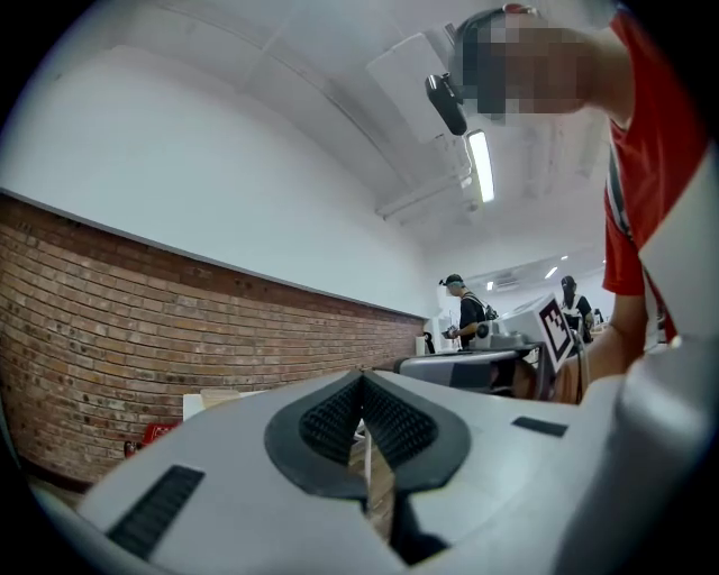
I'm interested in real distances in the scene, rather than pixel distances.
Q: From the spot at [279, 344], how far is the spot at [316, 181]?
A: They're about 5.0 feet apart.
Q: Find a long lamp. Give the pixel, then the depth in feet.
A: [482, 166], 5.1 feet
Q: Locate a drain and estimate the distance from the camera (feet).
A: No drain in view, so I can't say.
